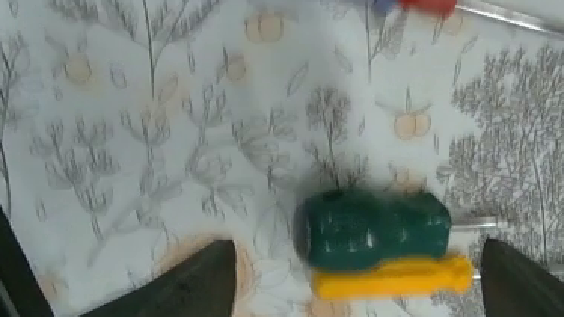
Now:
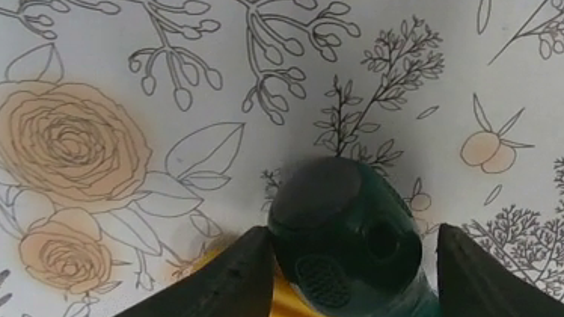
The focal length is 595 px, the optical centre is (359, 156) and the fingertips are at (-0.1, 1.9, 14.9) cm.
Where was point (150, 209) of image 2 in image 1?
[267, 285]
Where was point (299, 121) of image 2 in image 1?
[303, 180]
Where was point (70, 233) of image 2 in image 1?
out of view
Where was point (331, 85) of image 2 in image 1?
[304, 151]
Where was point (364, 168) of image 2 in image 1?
[354, 182]
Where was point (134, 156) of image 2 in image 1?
[244, 262]
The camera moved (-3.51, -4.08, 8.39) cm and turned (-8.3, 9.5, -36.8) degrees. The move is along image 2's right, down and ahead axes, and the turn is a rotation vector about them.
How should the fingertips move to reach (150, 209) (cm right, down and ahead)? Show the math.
Match in image 1: (267, 285)
Lens distortion: small
Without the rotation = (267, 285) rotated by (8.3, -9.5, 36.8) degrees = (136, 92)
Disparity in y = 92 - 209 = -117 px
Pixels from centre = 92 - 156 = -64 px
Depth = (focal length * move down - pixels from centre * move ahead) / disparity = (595 * (-4.08) - (-64) * 8.39) / (-117) = (-2427.6 - (-536.96)) / (-117) = -1890.64 / (-117) = 16.2 cm
Right of the camera = (x - centre x) * depth / focal length = (150 - 359) * 16.2 / 595 = -5.7 cm
Down from the camera = (y - centre y) * depth / focal length = (209 - 156) * 16.2 / 595 = 1.4 cm
Offset = (right, down, depth) - fingertips = (-5.7, 1.4, 16.2) - (-0.1, 1.9, 14.9) = (-5.6, -0.5, 1.3) cm
Between the fingers? no
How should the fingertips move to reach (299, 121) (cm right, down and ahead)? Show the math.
Match in image 1: (303, 180)
Lens distortion: small
Without the rotation = (303, 180) rotated by (8.3, -9.5, 36.8) degrees = (231, 27)
Disparity in y = 27 - 121 = -94 px
Pixels from centre = 27 - 156 = -129 px
Depth = (focal length * move down - pixels from centre * move ahead) / disparity = (595 * (-4.08) - (-129) * 8.39) / (-94) = (-2427.6 - (-1082.31)) / (-94) = -1345.29 / (-94) = 14.3 cm
Right of the camera = (x - centre x) * depth / focal length = (299 - 359) * 14.3 / 595 = -1.4 cm
Down from the camera = (y - centre y) * depth / focal length = (121 - 156) * 14.3 / 595 = -0.8 cm
Offset = (right, down, depth) - fingertips = (-1.4, -0.8, 14.3) - (-0.1, 1.9, 14.9) = (-1.3, -2.7, -0.6) cm
Between the fingers? no
